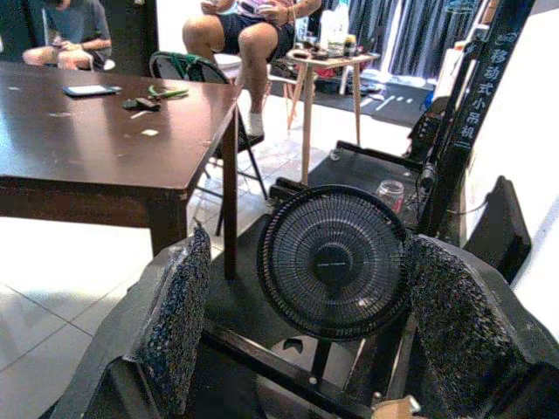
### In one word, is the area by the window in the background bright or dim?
Bright

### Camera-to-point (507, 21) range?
About 29.2 inches from the camera.

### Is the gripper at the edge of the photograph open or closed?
The gripper is open.

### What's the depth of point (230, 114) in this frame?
32.8 inches or so.

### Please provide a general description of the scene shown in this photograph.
The photograph shows an indoor space with a dark table on the left, a round black fan in the centre and a black metal frame bearing Chinese characters on the right. Two people are partly visible in the background, near a small light-coloured wooden table and dark curtains. Two dark, textured gripper fingers extend into the lower part of the view.

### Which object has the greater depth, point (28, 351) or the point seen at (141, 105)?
Point (28, 351).

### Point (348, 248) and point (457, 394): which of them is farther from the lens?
The more distant is point (348, 248).

